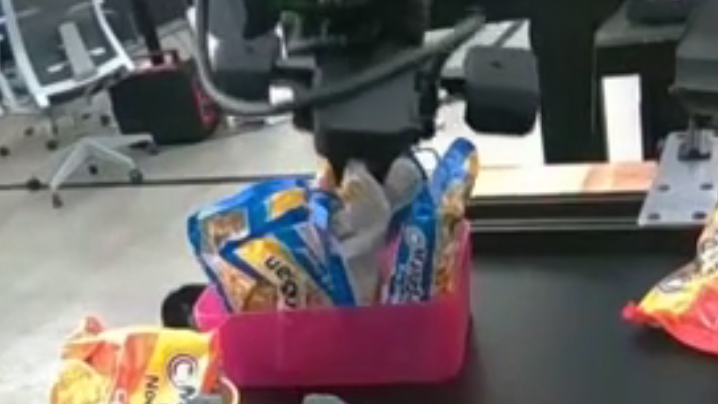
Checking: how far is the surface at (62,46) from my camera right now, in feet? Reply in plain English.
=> I'd estimate 12.6 ft.
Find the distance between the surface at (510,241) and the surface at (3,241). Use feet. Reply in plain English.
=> Estimated: 10.7 ft.
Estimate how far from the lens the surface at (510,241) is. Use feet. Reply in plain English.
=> Roughly 2.4 ft.
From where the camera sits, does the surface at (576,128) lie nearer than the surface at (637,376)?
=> No
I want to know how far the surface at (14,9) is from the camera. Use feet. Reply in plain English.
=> About 11.9 ft from the camera.
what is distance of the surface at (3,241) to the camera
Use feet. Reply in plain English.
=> It's roughly 11.7 ft from the lens.
